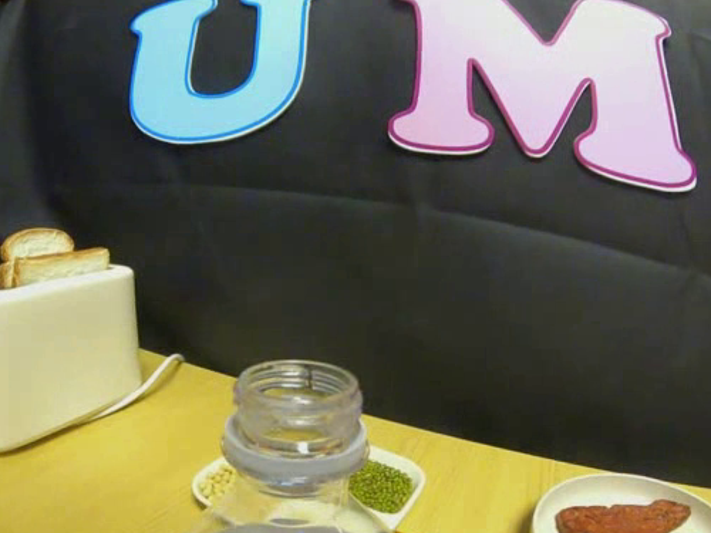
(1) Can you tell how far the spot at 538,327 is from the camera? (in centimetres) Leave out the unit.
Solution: 46.1
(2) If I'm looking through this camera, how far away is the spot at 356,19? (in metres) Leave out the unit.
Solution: 0.509
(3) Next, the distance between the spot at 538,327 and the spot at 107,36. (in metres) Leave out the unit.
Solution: 0.863
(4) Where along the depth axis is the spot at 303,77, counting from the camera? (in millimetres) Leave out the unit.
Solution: 534
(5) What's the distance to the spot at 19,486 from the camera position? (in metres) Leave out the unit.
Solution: 0.262
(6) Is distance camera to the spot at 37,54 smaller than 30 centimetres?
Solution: nope
